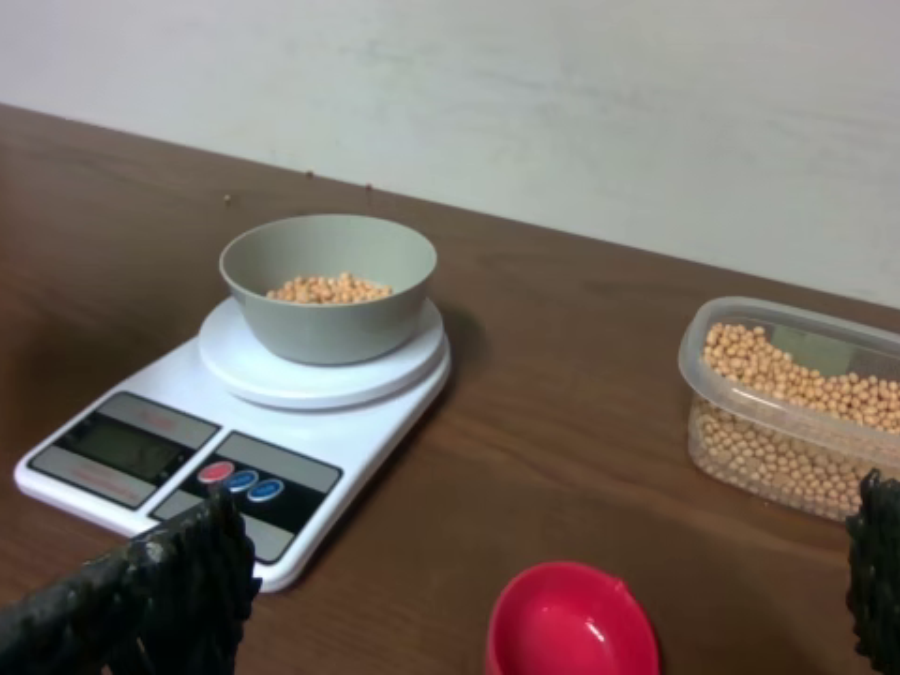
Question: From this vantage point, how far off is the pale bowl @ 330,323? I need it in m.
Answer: The depth is 0.308 metres.

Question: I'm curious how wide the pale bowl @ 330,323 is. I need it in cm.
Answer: Something like 9.7 centimetres.

